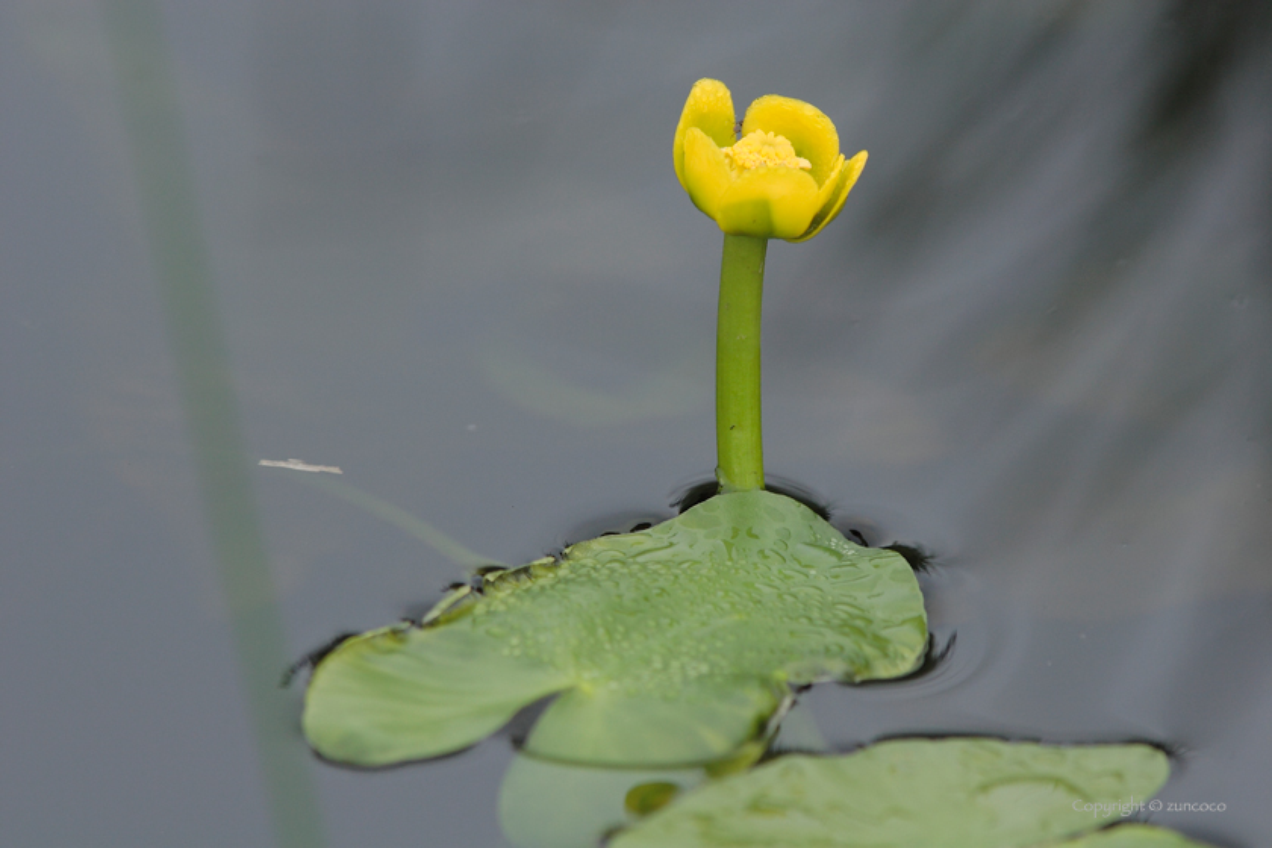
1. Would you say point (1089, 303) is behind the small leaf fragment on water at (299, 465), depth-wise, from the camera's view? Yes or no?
yes
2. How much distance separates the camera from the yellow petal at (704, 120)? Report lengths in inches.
8.7 in
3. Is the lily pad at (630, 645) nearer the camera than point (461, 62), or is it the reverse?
the lily pad at (630, 645)
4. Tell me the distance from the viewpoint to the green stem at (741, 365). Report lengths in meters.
0.222 m
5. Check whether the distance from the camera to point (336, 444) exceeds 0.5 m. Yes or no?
no
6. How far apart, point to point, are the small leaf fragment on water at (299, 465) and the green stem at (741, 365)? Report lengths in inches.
3.0 in
